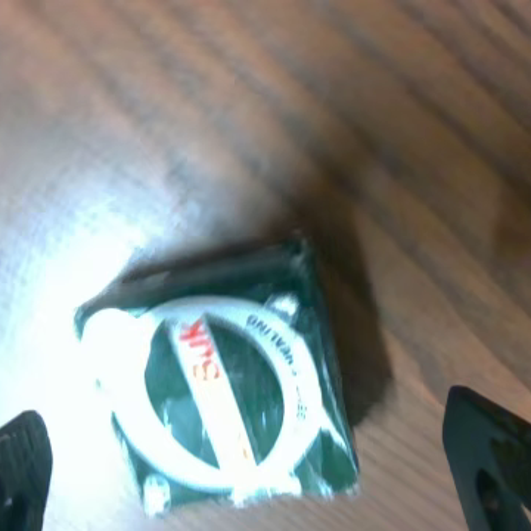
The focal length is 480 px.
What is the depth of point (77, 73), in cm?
13.0
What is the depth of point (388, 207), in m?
0.126
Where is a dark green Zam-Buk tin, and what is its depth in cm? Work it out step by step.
Position in the image: (207, 338)
Endpoints: (114, 417), (336, 362)
Size in the image = √((336 - 114)² + (417 - 362)²) = 229 px
Actual size ≈ 5.9 cm
Depth = focal length × actual size / size in the image = 480 × 5.9 / 229 = 12.4 cm
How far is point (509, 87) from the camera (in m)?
0.114
